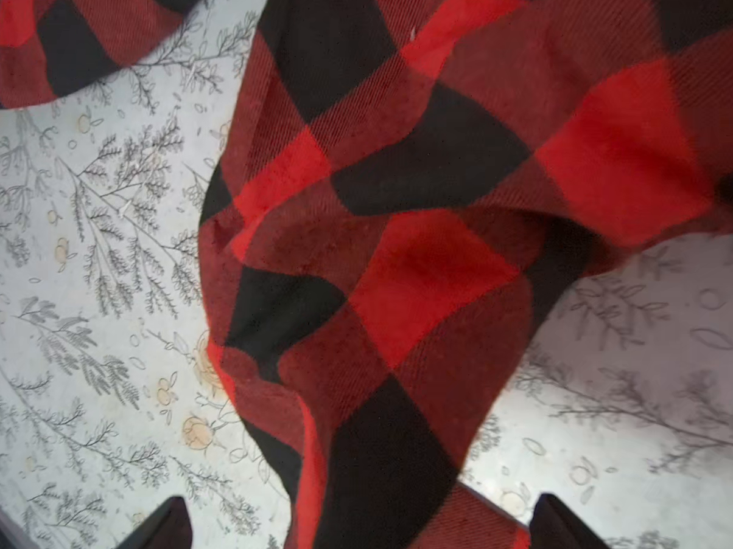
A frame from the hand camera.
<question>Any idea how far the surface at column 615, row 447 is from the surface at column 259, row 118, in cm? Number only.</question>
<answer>15.5</answer>
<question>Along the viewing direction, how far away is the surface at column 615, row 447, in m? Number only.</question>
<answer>0.136</answer>
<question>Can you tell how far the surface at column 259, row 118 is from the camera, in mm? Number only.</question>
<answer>132</answer>
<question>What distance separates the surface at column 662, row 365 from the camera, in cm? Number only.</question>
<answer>13.0</answer>
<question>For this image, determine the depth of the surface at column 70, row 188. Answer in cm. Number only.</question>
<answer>22.6</answer>
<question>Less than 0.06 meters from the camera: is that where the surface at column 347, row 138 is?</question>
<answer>No</answer>
